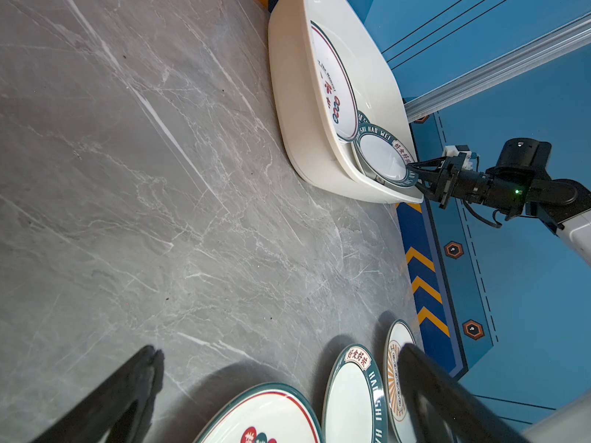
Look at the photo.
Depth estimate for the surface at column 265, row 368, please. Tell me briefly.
Close to 25.7 centimetres.

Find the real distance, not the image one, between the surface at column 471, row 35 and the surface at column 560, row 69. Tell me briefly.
roughly 24.1 centimetres

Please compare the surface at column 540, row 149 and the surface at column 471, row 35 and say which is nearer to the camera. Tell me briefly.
It looks like the surface at column 540, row 149 is nearer.

